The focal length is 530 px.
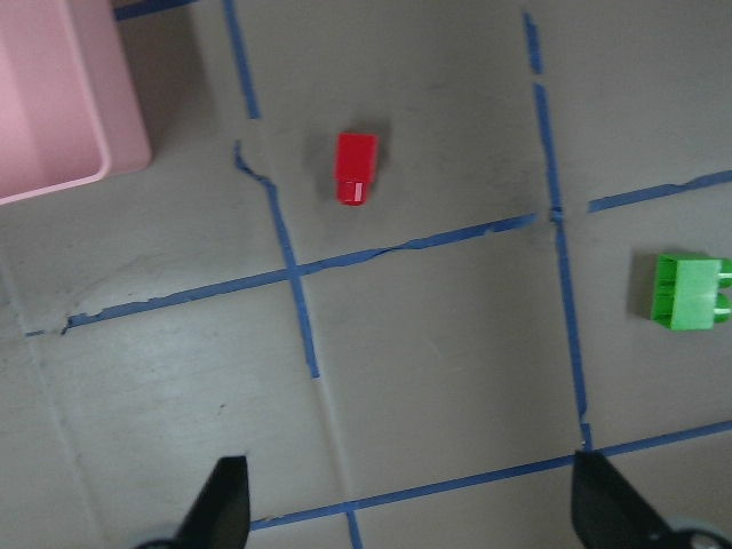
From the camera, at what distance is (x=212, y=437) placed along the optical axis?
0.506 metres

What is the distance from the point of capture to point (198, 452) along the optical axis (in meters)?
0.509

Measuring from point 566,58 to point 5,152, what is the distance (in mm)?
478

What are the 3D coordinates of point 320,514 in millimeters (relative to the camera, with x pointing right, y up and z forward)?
(-47, -236, 525)

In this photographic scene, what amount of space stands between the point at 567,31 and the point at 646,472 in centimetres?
41.9

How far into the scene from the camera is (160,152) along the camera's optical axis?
0.451 m

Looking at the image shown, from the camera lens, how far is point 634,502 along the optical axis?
11.6 centimetres

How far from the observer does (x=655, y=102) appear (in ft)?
1.474

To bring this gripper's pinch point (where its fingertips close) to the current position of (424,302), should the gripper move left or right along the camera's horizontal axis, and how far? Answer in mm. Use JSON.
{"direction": "right", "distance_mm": 39}

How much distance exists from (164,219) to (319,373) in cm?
19.5

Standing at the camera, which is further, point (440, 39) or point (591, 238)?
point (591, 238)

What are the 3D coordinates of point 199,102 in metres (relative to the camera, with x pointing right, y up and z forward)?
(-0.141, 0.144, 0.443)

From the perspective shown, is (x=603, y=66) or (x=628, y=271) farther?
(x=628, y=271)

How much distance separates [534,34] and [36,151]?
42.8cm

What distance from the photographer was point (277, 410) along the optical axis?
0.502 m

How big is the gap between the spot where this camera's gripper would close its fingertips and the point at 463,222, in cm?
33.2

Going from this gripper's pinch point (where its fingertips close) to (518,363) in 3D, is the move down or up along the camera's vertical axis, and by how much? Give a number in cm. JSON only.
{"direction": "down", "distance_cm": 2.5}

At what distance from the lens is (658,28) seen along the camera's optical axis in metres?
0.437

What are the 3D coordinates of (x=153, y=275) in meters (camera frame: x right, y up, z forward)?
(-0.191, 0.000, 0.473)

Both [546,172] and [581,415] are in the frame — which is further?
[581,415]

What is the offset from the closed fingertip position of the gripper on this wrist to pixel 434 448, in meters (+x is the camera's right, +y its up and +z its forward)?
(0.051, -0.110, 0.352)

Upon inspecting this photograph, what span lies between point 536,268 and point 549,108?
13.8 cm

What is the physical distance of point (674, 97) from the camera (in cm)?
44.9

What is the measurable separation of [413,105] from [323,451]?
0.328m

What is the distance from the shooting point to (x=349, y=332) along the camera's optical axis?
0.487 metres
